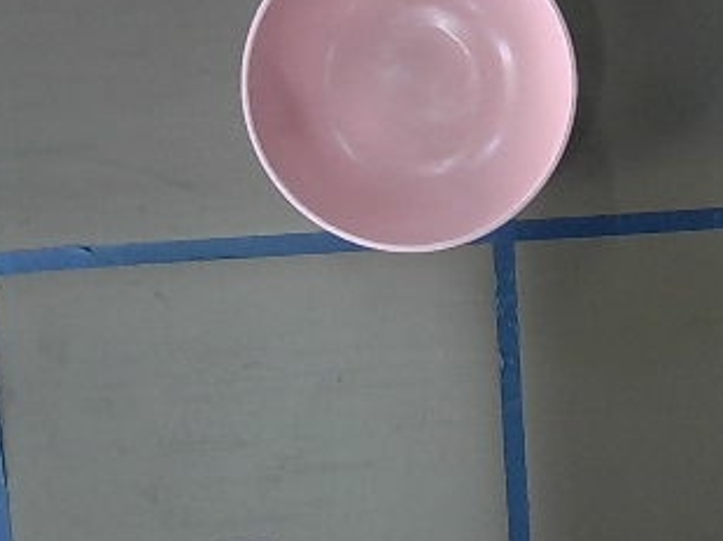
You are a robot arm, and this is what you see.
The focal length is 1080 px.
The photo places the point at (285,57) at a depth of 45.4 cm.
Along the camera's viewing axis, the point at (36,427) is 52.9 cm out.
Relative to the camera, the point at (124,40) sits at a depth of 49.4 cm.
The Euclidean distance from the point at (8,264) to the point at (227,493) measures 14.4 cm.
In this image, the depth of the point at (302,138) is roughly 46.5 cm.
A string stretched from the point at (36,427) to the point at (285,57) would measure 21.1 cm.
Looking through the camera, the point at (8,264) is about 51.7 cm away.
